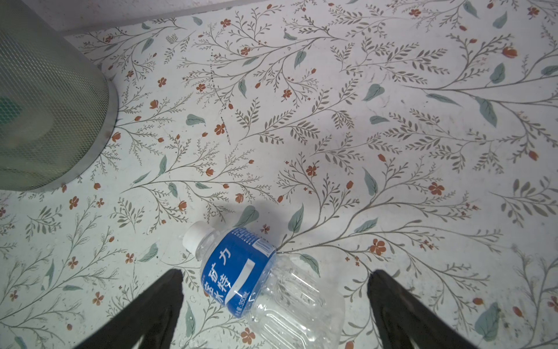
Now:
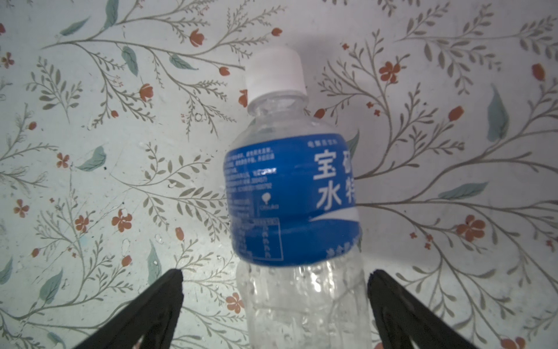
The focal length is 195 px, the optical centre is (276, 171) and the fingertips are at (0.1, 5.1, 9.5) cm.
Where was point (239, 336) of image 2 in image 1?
out of view
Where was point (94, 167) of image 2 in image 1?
[150, 257]
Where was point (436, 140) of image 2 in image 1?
[344, 200]
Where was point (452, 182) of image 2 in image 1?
[359, 222]
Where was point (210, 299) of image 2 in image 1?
[230, 337]
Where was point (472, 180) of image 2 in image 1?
[369, 218]
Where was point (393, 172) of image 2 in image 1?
[326, 223]
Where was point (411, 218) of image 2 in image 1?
[343, 248]
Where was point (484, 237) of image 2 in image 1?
[386, 250]
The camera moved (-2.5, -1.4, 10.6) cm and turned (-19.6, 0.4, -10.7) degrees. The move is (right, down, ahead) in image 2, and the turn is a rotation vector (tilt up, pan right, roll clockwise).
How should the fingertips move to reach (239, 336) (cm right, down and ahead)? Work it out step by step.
Same point in image 1: out of view, so can't triangulate
Depth by eye ≈ 14.4 cm
Right of the camera ≈ -2.7 cm
Down from the camera ≈ 11.4 cm
Offset = (right, down, depth) - fingertips = (-2.7, 11.4, 14.4) - (0.1, 5.1, 9.5) = (-2.8, 6.3, 4.9) cm
Between the fingers? no
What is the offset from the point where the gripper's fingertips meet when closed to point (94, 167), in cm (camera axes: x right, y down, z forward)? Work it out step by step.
Same point in image 1: (150, 257)
Lens distortion: small
With the camera's turn undone = (150, 257) rotated by (19.6, -0.4, 10.7) degrees = (149, 163)
Parallax in x = 149 - 94 = 55 px
Pixels from centre = 149 - 276 = -127 px
Depth = (focal length × move right - pixels from centre × move ahead) / parallax = (195 × (-2.5) - (-127) × 10.6) / 55 = (-487.5 - (-1346.2)) / 55 = 858.7 / 55 = 15.6 cm
Right of the camera = (x - centre x) × depth / focal length = (94 - 276) × 15.6 / 195 = -14.6 cm
Down from the camera = (y - centre y) × depth / focal length = (167 - 171) × 15.6 / 195 = -0.3 cm
Offset = (right, down, depth) - fingertips = (-14.6, -0.3, 15.6) - (0.1, 5.1, 9.5) = (-14.7, -5.4, 6.1) cm
Between the fingers? no
